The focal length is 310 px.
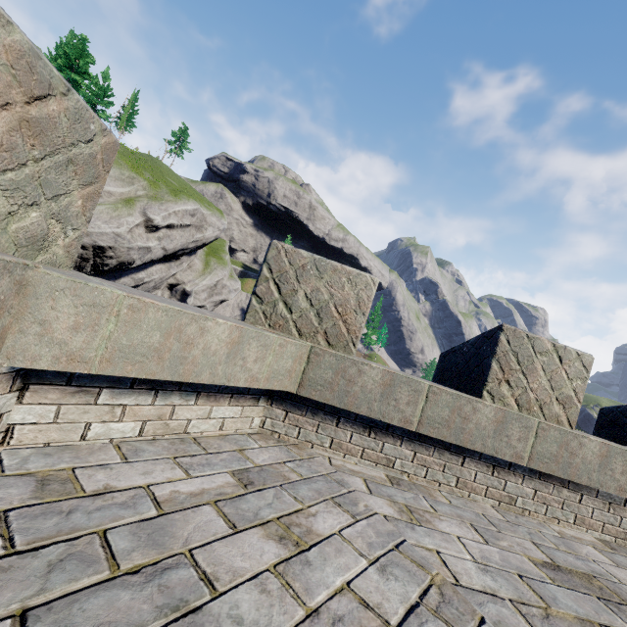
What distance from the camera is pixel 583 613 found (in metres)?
2.04

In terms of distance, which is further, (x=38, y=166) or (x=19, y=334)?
(x=38, y=166)

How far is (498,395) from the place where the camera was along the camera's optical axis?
3.84 metres

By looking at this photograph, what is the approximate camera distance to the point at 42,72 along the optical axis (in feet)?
5.04

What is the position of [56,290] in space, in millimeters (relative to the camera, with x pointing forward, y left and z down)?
(1606, 1318, -118)

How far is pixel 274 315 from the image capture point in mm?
3564

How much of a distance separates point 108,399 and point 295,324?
76.5 inches

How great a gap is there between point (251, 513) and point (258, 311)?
81.7 inches

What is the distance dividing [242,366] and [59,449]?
4.12ft

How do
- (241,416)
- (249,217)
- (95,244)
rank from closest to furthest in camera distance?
(241,416) → (95,244) → (249,217)

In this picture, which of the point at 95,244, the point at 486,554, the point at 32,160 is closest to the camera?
the point at 32,160

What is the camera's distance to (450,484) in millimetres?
3480

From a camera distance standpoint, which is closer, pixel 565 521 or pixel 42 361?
pixel 42 361

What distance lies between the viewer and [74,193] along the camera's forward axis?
1993mm

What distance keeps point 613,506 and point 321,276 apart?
4.32 metres

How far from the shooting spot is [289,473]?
8.59 ft

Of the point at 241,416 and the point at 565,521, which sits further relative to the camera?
the point at 565,521

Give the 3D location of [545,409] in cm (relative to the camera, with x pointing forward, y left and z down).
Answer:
(390, -288, 119)

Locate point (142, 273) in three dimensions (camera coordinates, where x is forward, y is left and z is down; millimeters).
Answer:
(36531, 19921, -4623)

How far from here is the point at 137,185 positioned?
33156 mm

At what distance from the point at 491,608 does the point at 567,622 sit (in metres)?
0.62

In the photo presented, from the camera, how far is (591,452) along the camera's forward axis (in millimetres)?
3561

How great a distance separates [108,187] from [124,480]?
121 feet
